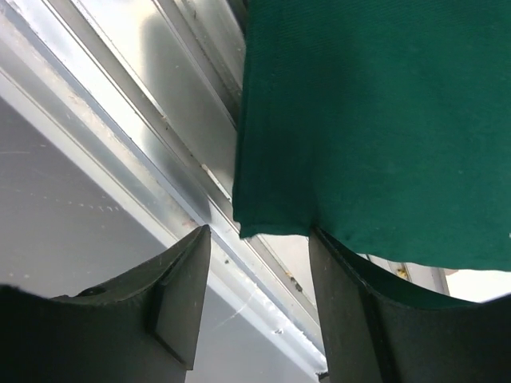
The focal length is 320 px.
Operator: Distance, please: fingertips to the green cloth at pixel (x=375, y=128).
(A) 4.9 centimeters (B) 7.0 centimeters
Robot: (B) 7.0 centimeters
